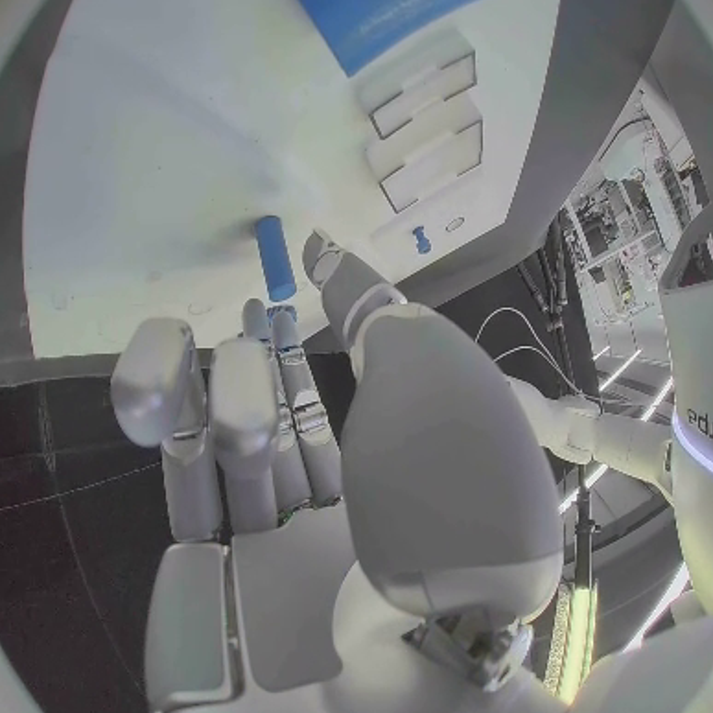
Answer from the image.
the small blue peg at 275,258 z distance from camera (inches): 5.0
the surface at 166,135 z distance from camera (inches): 2.7
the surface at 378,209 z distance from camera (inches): 7.0
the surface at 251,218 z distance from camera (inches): 5.3
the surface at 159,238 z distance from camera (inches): 4.3
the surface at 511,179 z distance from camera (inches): 7.8
